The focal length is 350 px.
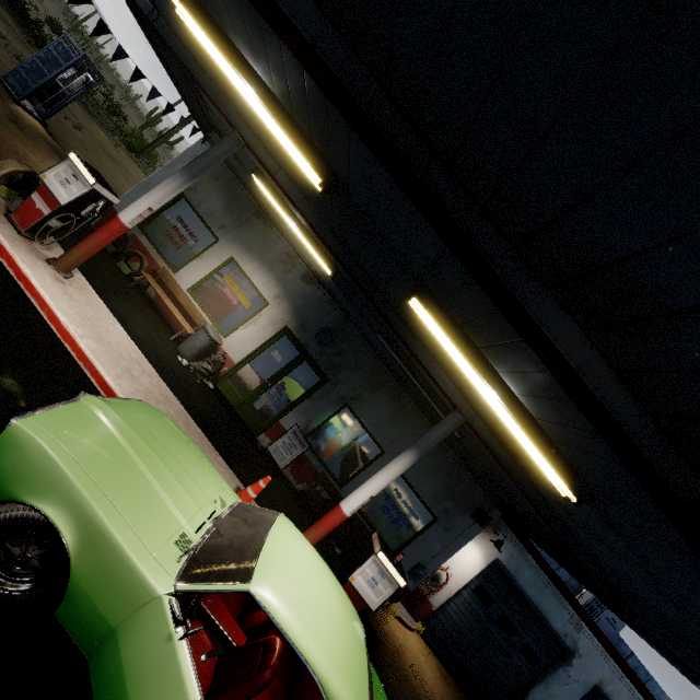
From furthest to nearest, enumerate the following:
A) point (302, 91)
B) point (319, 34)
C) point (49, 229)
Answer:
point (49, 229), point (302, 91), point (319, 34)

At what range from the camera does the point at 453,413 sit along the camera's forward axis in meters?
5.90

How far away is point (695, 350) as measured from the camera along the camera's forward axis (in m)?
1.62

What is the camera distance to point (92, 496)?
257 cm

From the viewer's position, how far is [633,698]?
10.2 m

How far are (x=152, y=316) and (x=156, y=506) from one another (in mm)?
7249

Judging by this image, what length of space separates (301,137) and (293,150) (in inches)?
6.5

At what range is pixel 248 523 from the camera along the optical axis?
12.0 ft

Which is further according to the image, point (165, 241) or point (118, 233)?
point (165, 241)

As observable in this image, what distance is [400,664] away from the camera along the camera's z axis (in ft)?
25.4

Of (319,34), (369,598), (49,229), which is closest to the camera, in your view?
(319,34)

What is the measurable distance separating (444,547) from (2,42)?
90.0 feet

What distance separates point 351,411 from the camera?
9656mm

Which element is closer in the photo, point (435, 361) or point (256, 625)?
point (256, 625)

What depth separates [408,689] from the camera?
719 centimetres

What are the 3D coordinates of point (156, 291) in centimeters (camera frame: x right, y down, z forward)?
(-502, -152, 909)

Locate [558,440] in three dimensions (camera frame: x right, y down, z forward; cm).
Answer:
(219, 95, 368)

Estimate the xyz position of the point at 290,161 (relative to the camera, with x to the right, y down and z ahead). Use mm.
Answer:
(-899, -2845, 5277)

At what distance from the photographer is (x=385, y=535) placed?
9531 mm

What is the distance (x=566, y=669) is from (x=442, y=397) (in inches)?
387

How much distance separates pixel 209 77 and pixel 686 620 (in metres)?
10.3

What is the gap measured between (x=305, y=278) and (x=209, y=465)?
257 inches

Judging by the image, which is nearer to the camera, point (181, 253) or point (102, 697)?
point (102, 697)
